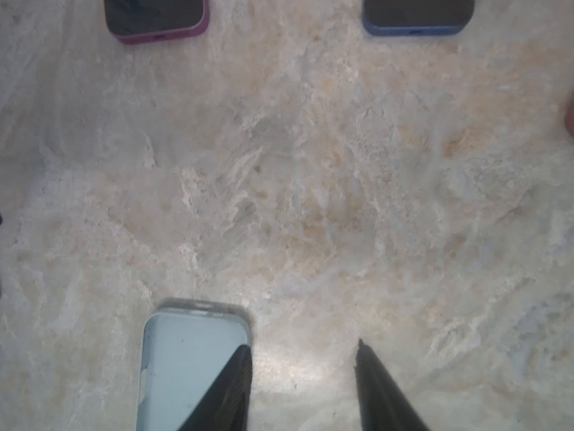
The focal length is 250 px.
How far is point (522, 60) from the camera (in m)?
0.165
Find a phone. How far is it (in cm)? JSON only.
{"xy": [138, 20], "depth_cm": 16.9}
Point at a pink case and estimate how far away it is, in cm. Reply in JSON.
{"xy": [196, 29], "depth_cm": 17.0}
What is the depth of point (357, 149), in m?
0.171
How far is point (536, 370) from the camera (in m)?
0.167
